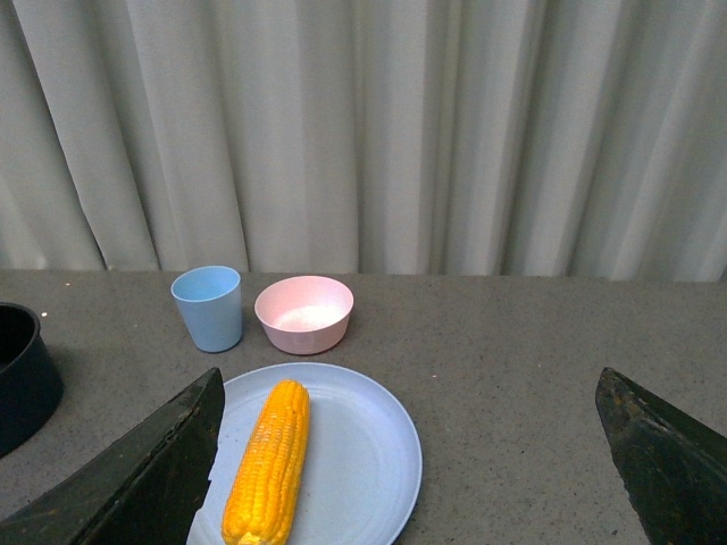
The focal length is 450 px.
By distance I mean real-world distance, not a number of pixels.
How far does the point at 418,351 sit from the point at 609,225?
1.219ft

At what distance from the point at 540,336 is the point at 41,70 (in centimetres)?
68.9

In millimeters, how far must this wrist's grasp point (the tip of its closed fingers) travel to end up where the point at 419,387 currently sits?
402

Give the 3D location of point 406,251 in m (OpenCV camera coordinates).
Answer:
(0.064, -0.040, 0.689)

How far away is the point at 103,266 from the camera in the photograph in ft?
2.356

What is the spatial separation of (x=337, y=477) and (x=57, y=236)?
586 mm

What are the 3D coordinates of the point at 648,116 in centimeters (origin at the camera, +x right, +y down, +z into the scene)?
(37.2, -21.2, 58.7)

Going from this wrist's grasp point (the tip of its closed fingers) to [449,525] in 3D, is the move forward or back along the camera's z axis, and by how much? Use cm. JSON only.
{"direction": "forward", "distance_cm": 25.5}

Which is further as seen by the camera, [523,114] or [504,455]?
[523,114]

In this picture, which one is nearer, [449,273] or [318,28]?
[318,28]

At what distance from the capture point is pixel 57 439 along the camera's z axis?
0.435 m

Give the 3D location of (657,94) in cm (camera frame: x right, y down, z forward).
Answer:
(37.4, -23.4, 57.1)

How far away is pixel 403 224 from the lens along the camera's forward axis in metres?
0.666

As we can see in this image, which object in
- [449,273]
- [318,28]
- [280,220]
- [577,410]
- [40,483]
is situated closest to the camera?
[40,483]

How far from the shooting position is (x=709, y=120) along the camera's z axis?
1.903 ft

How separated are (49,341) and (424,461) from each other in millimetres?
485

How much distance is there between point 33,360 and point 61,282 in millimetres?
299

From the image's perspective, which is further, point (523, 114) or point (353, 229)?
point (353, 229)

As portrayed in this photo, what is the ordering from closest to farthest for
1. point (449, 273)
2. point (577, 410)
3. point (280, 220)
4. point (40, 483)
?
1. point (40, 483)
2. point (577, 410)
3. point (280, 220)
4. point (449, 273)

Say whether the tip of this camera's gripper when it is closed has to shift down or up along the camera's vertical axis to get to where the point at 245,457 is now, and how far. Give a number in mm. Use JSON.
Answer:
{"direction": "down", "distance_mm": 119}

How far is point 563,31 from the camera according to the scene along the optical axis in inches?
21.75

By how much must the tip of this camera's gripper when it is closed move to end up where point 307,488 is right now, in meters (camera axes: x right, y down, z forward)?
(-0.056, 0.155, 0.278)

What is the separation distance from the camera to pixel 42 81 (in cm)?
54.7

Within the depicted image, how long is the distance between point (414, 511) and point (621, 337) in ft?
1.178

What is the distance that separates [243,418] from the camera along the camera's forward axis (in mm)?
444

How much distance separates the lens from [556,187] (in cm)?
63.6

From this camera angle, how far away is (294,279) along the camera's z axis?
594 mm
